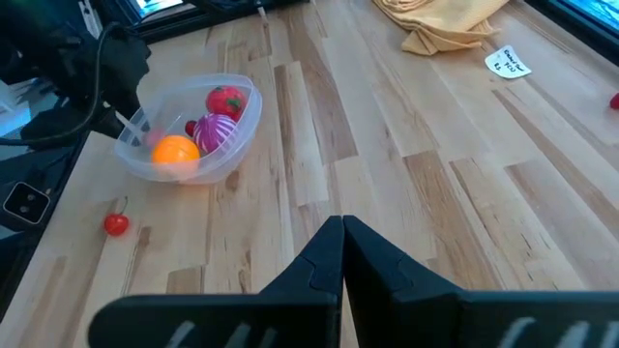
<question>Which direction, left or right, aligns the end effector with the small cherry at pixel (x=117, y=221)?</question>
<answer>left</answer>
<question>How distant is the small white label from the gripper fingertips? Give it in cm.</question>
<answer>42.1</answer>
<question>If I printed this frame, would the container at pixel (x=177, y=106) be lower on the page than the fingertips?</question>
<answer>no</answer>
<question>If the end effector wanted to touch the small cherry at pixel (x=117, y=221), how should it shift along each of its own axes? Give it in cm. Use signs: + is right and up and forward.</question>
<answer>-23.6, -11.9, 21.8</answer>
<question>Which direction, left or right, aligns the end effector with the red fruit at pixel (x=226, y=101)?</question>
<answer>left</answer>
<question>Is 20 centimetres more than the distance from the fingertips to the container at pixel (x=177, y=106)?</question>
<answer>no</answer>
